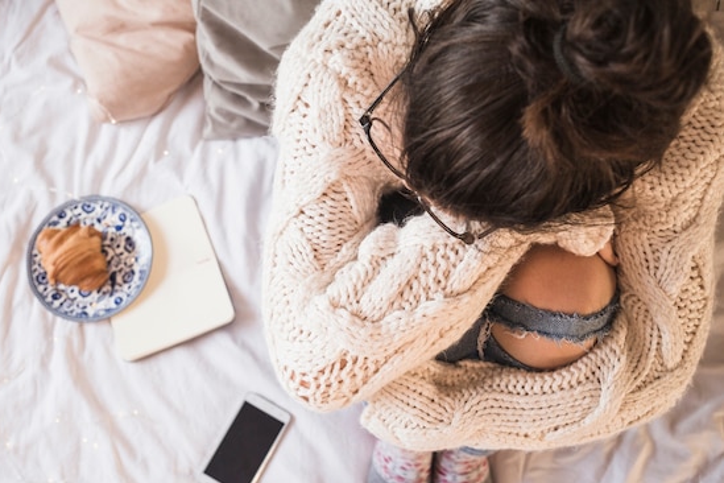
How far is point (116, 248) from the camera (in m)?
0.968
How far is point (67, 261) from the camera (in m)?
0.938
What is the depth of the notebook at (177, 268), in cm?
95.8
